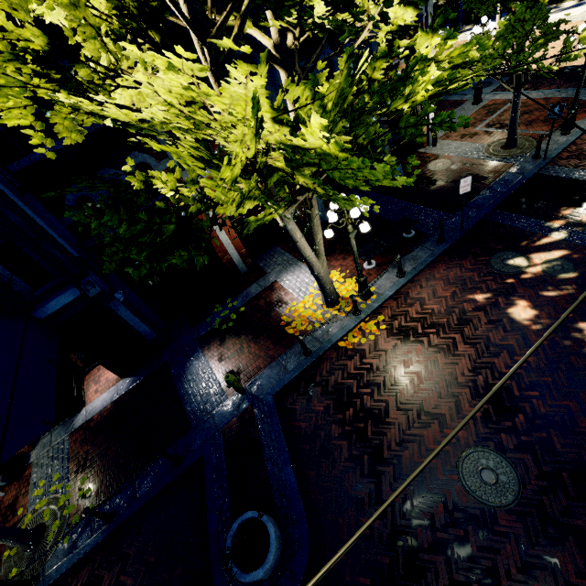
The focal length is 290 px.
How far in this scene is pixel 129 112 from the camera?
12.7 ft

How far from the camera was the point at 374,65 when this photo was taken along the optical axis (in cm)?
492

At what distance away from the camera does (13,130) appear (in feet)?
24.2

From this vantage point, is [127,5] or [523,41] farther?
[523,41]

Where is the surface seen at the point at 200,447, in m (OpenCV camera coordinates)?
(-2.47, 4.14, 7.87)

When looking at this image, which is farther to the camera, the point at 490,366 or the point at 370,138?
the point at 490,366

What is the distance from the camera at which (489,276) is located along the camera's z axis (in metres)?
8.64

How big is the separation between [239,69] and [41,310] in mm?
9077

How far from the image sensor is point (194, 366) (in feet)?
32.6

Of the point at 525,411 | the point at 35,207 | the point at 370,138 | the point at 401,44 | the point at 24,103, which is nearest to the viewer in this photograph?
the point at 24,103

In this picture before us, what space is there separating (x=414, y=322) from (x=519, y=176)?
7.66 meters

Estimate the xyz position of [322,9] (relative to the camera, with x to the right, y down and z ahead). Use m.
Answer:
(0.70, -6.70, 6.93)

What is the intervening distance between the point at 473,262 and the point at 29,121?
34.9 ft

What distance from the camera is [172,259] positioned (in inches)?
181

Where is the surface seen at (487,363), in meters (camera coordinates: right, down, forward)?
(4.67, 1.70, 7.04)

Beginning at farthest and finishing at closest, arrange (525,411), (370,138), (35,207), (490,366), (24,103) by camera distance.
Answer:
(35,207), (490,366), (525,411), (370,138), (24,103)

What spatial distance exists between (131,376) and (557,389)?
485 inches

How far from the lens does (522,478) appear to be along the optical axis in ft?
18.0

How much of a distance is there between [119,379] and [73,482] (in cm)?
324

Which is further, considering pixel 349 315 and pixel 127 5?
pixel 349 315

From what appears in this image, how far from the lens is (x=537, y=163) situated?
11133mm

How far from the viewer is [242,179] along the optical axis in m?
4.21

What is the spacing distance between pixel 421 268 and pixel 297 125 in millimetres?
6605
